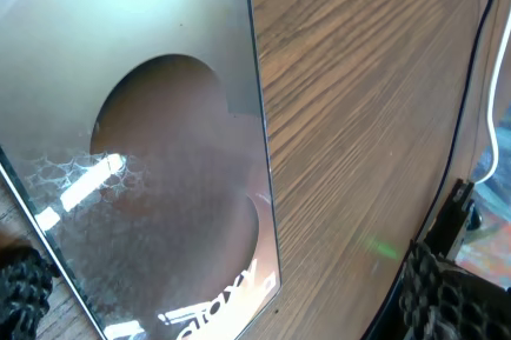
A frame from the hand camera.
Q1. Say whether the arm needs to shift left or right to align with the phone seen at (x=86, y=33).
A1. I'd say left.

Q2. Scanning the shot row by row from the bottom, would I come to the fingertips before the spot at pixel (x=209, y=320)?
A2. No.

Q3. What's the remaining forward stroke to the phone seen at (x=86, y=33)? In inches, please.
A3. Estimated 0.6in.

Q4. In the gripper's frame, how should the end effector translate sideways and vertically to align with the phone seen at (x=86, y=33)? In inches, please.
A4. The gripper should go 1.2in left and 2.2in up.

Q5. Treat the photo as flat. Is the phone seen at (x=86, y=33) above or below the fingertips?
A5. The phone seen at (x=86, y=33) appears above the fingertips in the photo.

